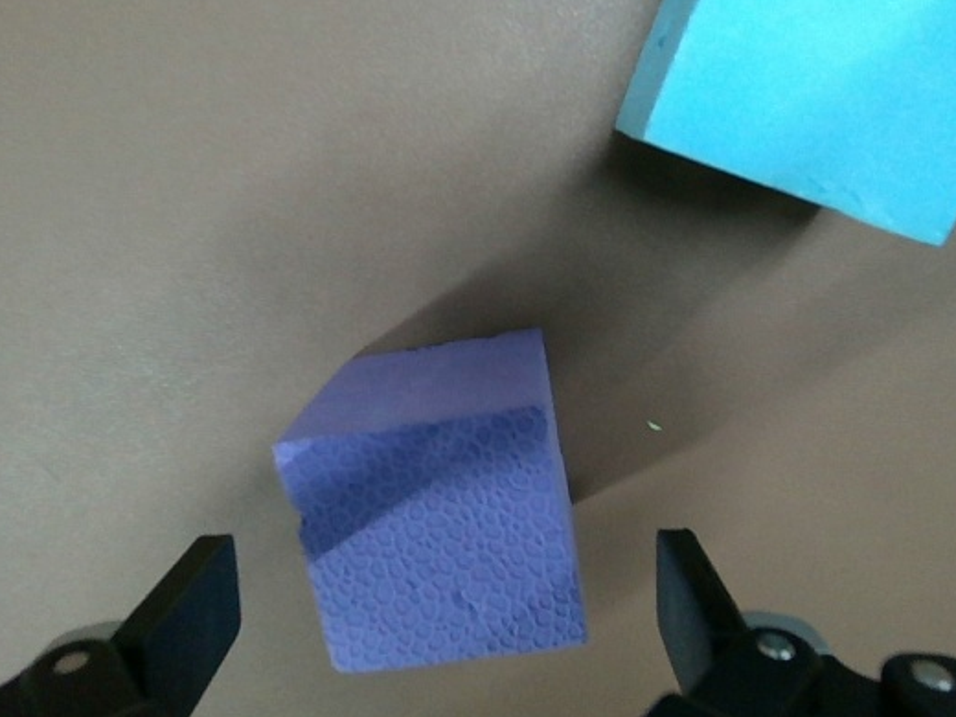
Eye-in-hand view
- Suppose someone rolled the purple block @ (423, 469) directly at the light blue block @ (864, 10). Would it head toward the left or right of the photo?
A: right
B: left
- A
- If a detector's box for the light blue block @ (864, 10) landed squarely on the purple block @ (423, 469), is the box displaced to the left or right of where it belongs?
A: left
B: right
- A
